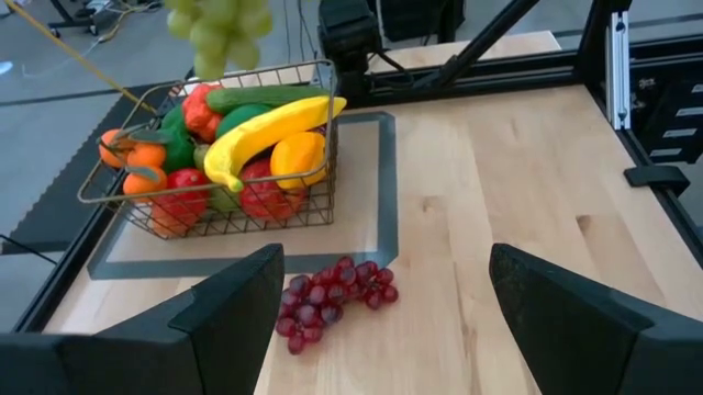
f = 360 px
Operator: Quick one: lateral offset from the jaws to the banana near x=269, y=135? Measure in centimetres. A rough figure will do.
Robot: Maybe 10 cm to the left.
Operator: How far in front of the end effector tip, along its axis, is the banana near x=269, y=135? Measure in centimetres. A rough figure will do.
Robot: Estimated 30 cm.
